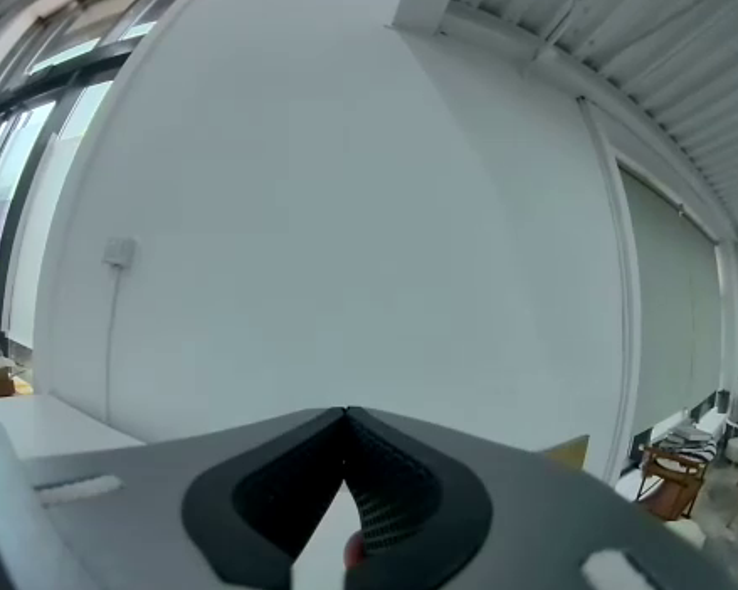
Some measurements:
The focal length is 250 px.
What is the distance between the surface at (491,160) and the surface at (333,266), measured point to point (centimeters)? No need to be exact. 67
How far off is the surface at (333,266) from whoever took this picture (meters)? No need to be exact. 0.65
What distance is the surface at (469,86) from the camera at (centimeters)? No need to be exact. 81
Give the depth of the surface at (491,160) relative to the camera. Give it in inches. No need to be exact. 31
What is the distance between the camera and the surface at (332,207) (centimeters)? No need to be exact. 67
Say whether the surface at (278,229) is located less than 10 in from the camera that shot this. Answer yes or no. No
